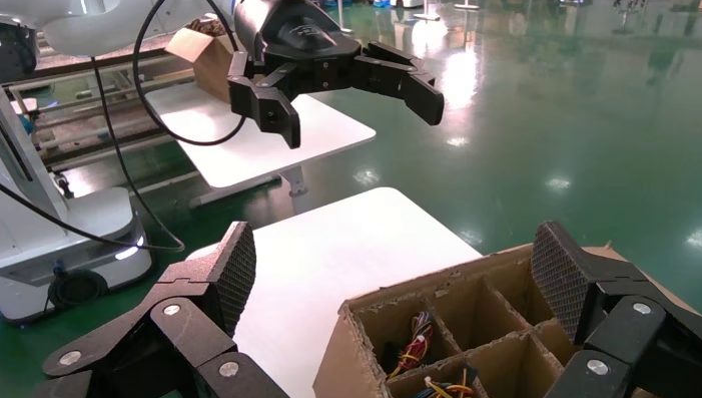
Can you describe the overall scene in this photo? The photo shows an indoor workspace with a shiny green floor and white tables, seen from between two black gripper fingers. A divided cardboard box holding colourful wires sits in the foreground. Another black gripper on a white robot arm hangs near the top, with an open cardboard box on the table behind it.
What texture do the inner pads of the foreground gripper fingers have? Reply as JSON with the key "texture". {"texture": "small raised grid-like bumps"}
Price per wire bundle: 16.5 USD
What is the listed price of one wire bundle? One wire bundle is listed at 16.5 USD.
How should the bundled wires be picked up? Gently, without tugging or snagging them.
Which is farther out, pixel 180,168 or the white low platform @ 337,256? pixel 180,168
